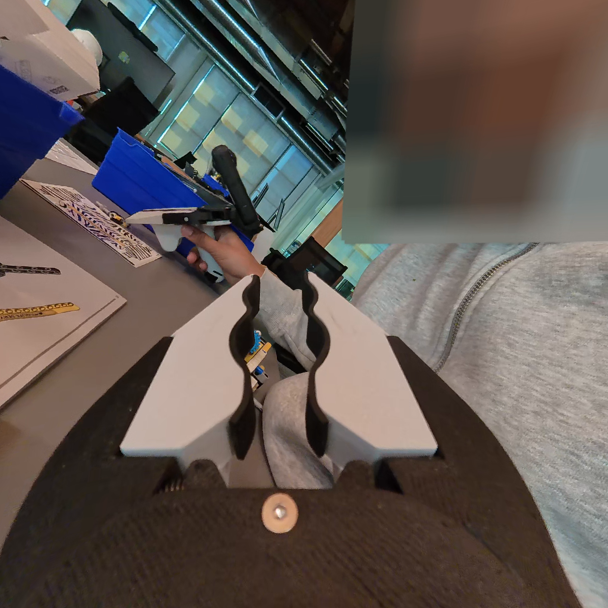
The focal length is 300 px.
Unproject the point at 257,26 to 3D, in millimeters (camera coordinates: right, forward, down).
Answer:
(-653, 4090, -3735)

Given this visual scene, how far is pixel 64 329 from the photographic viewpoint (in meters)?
0.178

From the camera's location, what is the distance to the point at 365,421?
0.070 metres

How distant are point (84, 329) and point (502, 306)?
287 mm

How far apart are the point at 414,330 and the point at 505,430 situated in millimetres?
109

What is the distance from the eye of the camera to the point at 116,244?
14.21 inches

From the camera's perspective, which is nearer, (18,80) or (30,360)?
(30,360)

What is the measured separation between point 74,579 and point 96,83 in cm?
31.9

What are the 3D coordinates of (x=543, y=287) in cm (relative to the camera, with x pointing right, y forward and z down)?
(15.9, 21.2, -1.0)

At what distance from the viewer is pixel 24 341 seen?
15.0 centimetres

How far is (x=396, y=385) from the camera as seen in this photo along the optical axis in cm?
8.0

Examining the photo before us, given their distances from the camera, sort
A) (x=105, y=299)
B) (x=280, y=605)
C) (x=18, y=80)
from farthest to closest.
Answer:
1. (x=105, y=299)
2. (x=18, y=80)
3. (x=280, y=605)

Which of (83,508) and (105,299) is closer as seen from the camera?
(83,508)

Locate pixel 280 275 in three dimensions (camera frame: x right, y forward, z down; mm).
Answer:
(-217, 2642, -239)

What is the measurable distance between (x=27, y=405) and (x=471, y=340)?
0.268 m

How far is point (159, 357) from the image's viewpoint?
84 millimetres

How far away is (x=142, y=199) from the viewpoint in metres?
0.500

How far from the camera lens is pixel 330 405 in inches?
2.90

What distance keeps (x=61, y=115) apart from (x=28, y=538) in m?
0.298

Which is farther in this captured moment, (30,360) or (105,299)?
(105,299)

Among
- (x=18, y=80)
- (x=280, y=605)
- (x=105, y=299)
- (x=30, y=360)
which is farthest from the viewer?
(x=105, y=299)

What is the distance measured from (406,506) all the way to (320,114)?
5754 mm

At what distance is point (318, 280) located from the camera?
126 millimetres
